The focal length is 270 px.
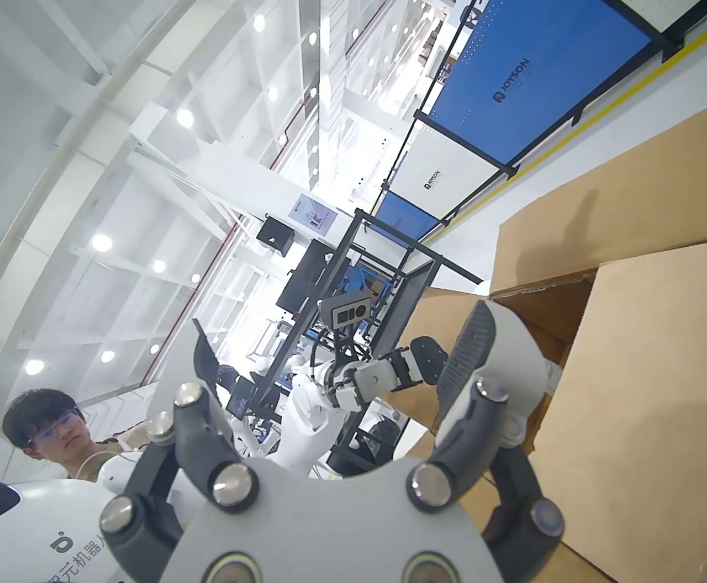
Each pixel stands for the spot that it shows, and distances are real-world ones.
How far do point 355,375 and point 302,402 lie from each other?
161mm

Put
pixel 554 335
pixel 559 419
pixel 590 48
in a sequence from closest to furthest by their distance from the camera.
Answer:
1. pixel 559 419
2. pixel 554 335
3. pixel 590 48

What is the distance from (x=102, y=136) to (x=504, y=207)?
425.0 centimetres

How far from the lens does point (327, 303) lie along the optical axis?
0.344 m

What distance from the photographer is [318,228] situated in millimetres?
3767

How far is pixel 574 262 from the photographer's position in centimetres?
28.0

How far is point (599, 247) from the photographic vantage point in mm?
253

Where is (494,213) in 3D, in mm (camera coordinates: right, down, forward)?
(1347, -696, 2376)

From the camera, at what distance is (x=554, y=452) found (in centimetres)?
20.0

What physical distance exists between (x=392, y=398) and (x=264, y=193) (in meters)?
3.814

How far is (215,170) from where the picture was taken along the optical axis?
3.668 meters

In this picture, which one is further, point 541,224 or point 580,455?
point 541,224

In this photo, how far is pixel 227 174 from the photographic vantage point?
3.684m

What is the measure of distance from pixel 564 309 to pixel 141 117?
13.348 feet

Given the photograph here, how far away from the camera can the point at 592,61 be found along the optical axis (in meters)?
1.451

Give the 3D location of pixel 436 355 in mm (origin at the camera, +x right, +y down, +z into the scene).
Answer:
(101, 74, 300)

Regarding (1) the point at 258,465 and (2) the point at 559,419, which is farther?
(2) the point at 559,419

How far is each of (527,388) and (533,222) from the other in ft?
1.219

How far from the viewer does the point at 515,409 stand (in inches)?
2.85

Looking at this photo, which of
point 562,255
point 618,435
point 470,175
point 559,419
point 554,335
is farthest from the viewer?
point 470,175

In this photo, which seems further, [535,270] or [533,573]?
[535,270]

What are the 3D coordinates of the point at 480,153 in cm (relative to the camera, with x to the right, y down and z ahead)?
(128.7, -131.4, 246.4)

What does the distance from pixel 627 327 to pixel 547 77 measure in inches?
95.11
